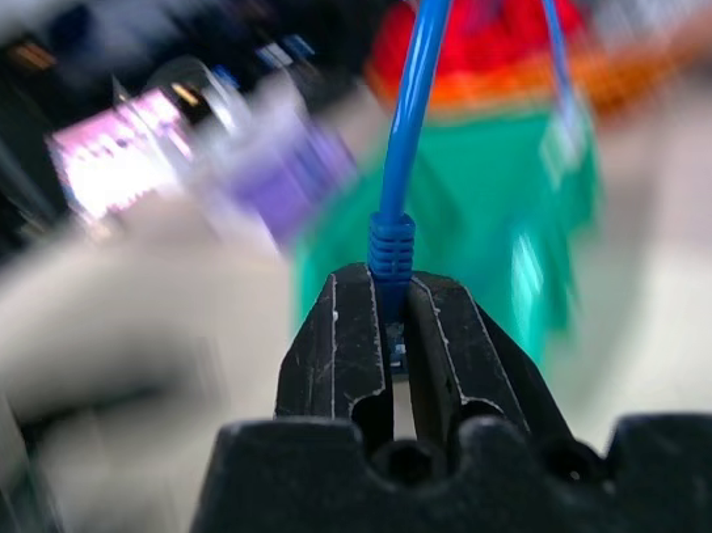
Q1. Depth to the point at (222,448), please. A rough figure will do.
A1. 6 cm

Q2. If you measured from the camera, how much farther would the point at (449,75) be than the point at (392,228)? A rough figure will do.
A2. 30 cm

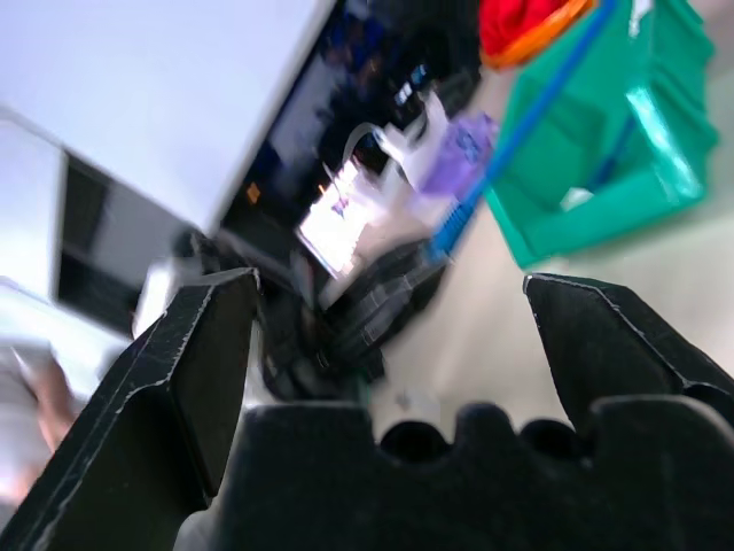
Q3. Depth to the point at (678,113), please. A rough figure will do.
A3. 23 cm

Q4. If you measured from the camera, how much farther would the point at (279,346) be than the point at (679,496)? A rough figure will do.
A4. 14 cm

